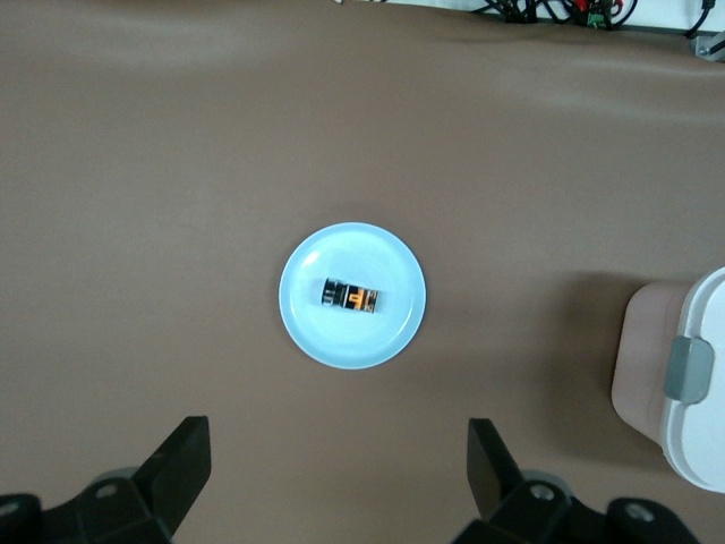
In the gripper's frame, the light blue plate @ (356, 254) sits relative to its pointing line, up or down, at 5.5 centimeters up.
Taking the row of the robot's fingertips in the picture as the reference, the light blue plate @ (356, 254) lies above it.
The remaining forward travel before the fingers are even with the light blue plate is 41.4 centimeters.
